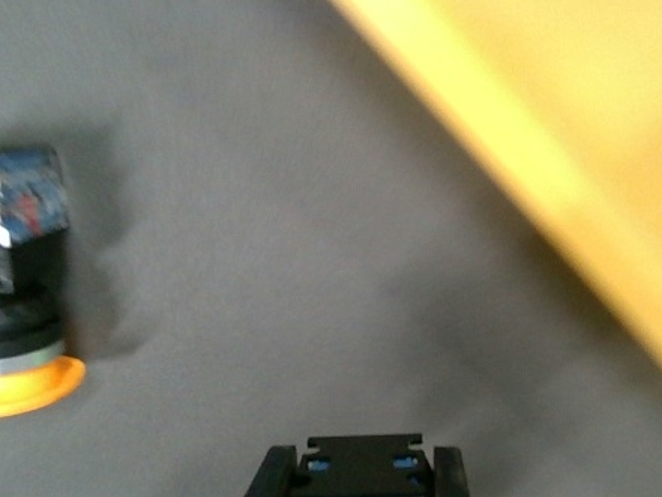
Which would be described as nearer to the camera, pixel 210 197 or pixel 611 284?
pixel 611 284

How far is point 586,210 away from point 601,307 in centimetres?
5.5

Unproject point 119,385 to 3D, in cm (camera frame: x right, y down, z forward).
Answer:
(-7.6, 5.0, 21.6)

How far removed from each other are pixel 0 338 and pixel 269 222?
3.46 inches

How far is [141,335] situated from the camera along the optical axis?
21.2 cm

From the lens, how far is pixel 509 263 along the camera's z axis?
20.1 centimetres

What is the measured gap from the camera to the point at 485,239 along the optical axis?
199 mm

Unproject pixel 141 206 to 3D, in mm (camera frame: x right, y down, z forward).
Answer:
(-62, -14, 201)

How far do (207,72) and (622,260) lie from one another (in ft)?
0.462

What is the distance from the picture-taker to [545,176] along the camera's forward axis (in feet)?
0.536

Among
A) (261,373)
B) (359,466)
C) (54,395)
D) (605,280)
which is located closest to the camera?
(359,466)

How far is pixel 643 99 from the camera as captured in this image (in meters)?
0.183

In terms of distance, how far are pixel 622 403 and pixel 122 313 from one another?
7.45 inches

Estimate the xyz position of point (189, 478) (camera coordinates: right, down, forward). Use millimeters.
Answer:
(-54, 89, 224)

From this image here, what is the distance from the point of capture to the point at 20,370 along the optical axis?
185mm

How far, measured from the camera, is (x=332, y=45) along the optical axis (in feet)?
0.610

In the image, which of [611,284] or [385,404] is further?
[385,404]

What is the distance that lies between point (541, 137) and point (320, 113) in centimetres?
7.0

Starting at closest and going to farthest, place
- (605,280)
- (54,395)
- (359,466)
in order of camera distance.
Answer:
(359,466) < (605,280) < (54,395)

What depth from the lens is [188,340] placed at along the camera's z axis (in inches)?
8.32

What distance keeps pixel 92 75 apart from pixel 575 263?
16.3cm

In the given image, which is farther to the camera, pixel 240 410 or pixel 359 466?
pixel 240 410

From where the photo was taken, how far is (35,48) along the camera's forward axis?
0.625ft
